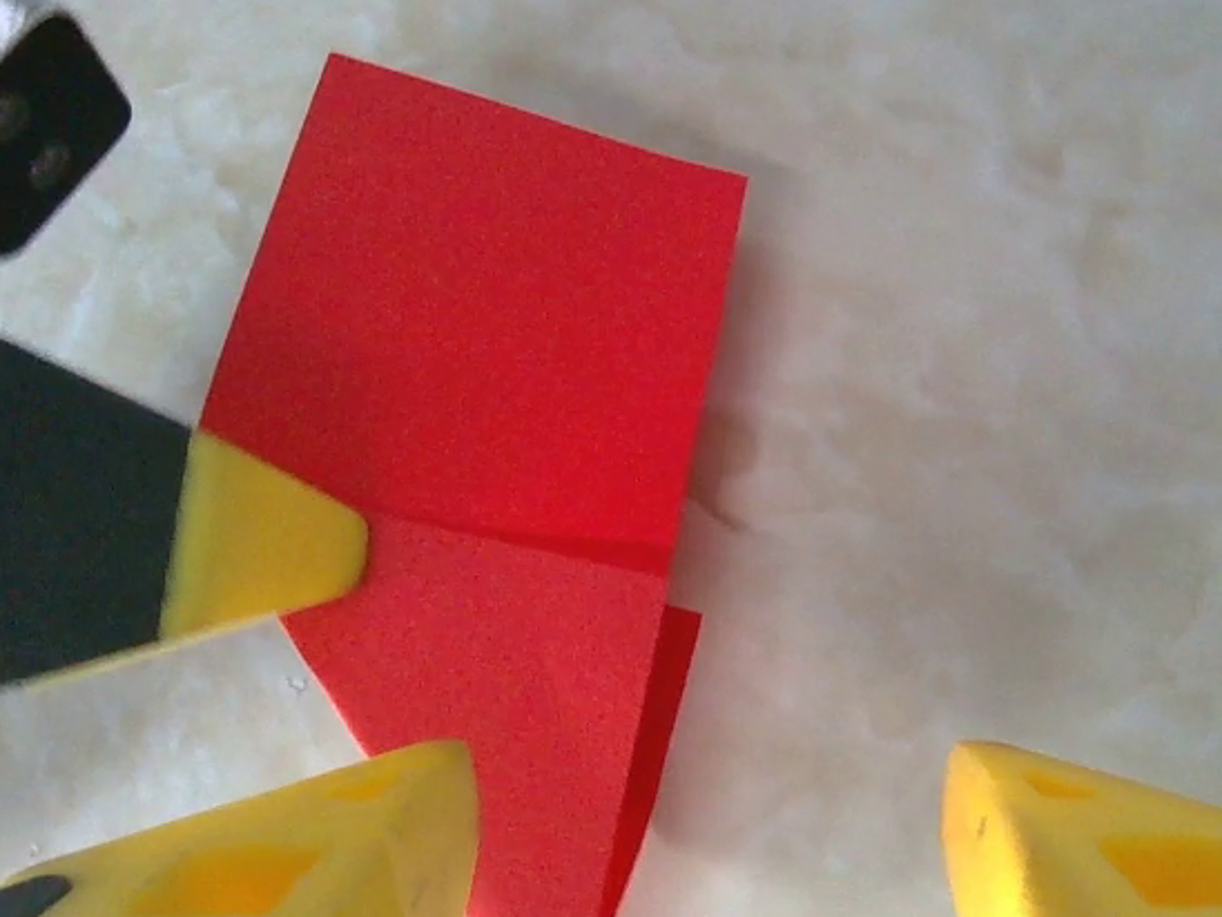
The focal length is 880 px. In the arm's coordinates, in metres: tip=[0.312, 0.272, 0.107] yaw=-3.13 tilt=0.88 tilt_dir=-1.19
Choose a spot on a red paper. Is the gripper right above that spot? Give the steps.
Red paper: at (469, 346)
Spot straight below the gripper: (898, 781)
Offset right in the picture ≈ -0.072 m
Offset up in the picture ≈ 0.087 m
Picture right, in the arm's axes = (cos(yaw), sin(yaw)) = (cos(-3.13), sin(-3.13)) = (-1.000, -0.012)
Picture up, in the arm's axes = (-sin(yaw), cos(yaw)) = (0.012, -1.000)
Move = offset right · picture right + offset up · picture up = -0.072 · (-1.000, -0.012) + 0.087 · (0.012, -1.000) = (0.073, -0.086) m
Goal = tip + move = (0.312, 0.272) + (0.073, -0.086) = (0.385, 0.186) m
Distance to move = √(0.073² + (-0.086)²) = 0.113 m
Lined up (within 0.02 m)? 0.113 ≥ 0.02, so no
